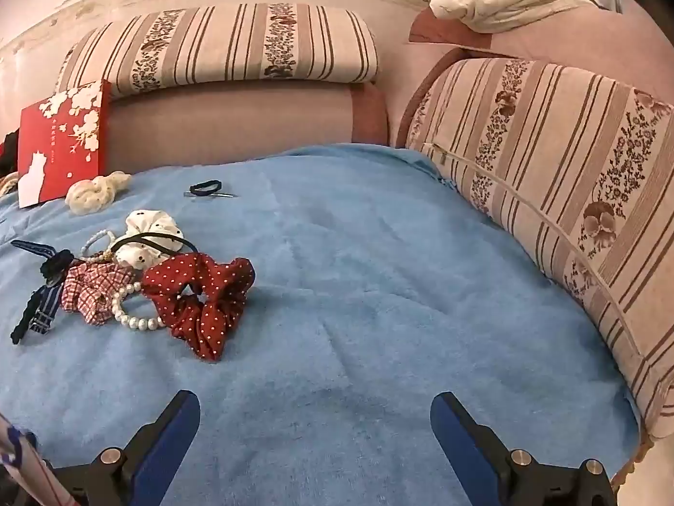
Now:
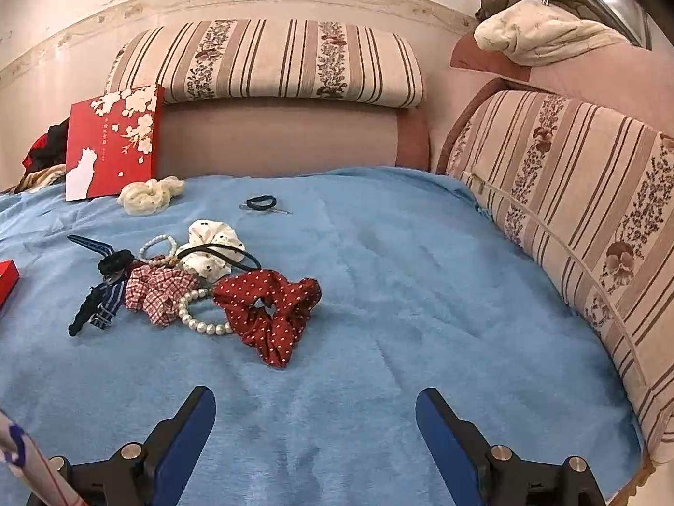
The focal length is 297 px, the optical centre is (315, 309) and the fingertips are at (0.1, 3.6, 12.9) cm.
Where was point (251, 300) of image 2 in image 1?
[176, 288]
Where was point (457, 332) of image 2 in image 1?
[421, 308]
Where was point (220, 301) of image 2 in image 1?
[148, 293]
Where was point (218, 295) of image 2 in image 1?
[146, 286]
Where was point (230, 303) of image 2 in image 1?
[157, 294]
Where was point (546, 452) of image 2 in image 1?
[539, 437]
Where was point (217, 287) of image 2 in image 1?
[144, 277]
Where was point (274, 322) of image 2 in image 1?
[204, 310]
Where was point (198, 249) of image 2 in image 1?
[131, 239]
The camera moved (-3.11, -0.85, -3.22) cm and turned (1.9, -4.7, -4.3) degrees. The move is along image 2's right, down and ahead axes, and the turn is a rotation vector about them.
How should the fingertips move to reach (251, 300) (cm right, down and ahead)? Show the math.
In image 1: (176, 288)
Lens distortion: too large to triangulate
Depth by eye ≈ 24.6 cm
Right of the camera = (x - centre x) · depth / focal length = (251 - 315) · 24.6 / 297 = -5.3 cm
Down from the camera = (y - centre y) · depth / focal length = (300 - 309) · 24.6 / 297 = -0.7 cm
Offset = (right, down, depth) - fingertips = (-5.3, -0.7, 24.6) - (0.1, 3.6, 12.9) = (-5.4, -4.3, 11.7) cm
Would the fingertips close on that exact spot? no
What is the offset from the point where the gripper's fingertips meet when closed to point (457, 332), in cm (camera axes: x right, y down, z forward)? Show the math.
In image 1: (421, 308)
Lens distortion: small
Without the rotation = (421, 308) rotated by (-1.9, 4.7, 4.3) degrees = (449, 327)
Disparity in x = 449 - 457 = -8 px, too small to triangulate
Depth by eye ≈ 28.4 cm
Right of the camera ≈ 14.7 cm
Down from the camera ≈ 2.4 cm
Offset = (right, down, depth) - fingertips = (14.7, 2.4, 28.4) - (0.1, 3.6, 12.9) = (14.6, -1.2, 15.5) cm
Would the fingertips close on that exact spot? no
